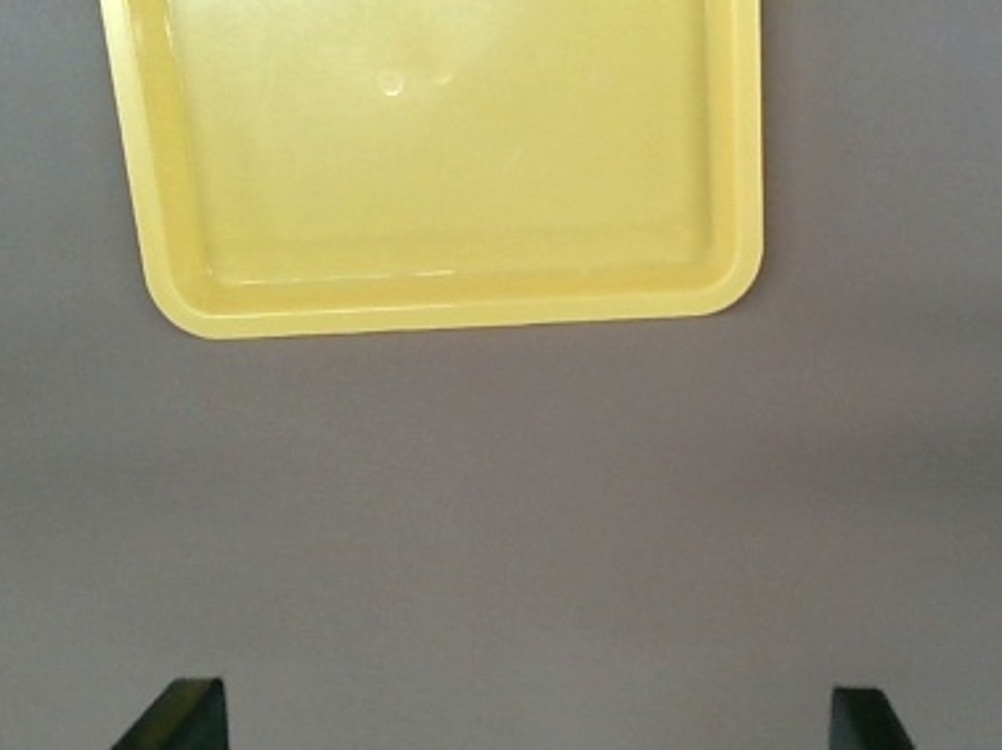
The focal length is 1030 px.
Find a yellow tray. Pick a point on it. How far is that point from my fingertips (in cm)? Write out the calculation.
Where the fingertips would meet: at (538, 706), depth ≈ 16.4 cm
Yellow tray: at (430, 38), depth ≈ 55.0 cm
Forward = object depth − fingertip depth = 55.0 − 16.4 = 38.6 cm
Right of the fingertips ≈ -8.3 cm
Down from the fingertips ≈ -21.8 cm
Total distance = √(forward² + right² + down²) = √(38.6² + (-8.3)² + (-21.8)²) = 45.1 cm
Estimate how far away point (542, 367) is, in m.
0.594
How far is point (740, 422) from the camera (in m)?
0.602
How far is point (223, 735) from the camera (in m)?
0.157
